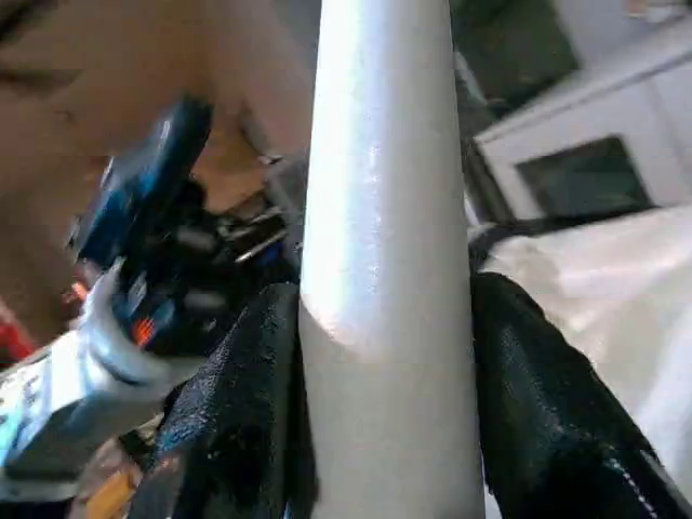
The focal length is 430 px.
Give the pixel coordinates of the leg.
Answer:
[390, 238]

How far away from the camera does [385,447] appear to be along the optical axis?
0.073 meters
